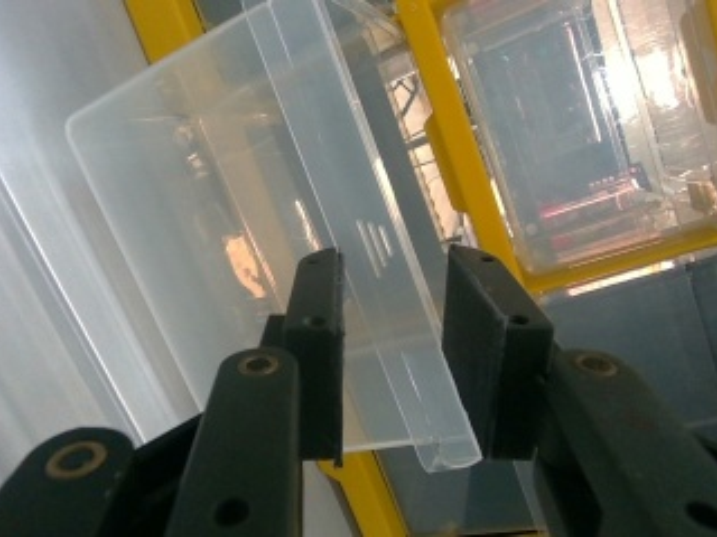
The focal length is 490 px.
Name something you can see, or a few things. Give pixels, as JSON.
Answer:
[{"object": "drawer", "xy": [216, 202]}]

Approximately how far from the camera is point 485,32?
0.633 feet

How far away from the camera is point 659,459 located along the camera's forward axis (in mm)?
53

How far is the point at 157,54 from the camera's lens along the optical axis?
21.0 centimetres

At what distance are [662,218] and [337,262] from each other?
0.512 ft

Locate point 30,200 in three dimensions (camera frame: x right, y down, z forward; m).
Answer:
(-0.098, -0.020, 0.142)

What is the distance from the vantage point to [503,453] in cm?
8.0

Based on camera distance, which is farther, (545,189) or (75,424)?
(545,189)

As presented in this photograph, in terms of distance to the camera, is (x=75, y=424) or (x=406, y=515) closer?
(x=75, y=424)

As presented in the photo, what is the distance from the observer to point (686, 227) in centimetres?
19.0

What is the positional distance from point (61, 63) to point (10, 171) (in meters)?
0.05

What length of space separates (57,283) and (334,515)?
0.18m

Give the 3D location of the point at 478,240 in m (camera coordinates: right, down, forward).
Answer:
(0.049, -0.012, 0.202)

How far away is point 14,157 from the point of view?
142 mm

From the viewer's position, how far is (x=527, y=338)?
7.5 cm

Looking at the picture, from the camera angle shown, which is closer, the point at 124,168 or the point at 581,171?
the point at 124,168

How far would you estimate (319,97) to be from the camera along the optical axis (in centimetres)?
10.3

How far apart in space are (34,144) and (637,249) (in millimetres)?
220
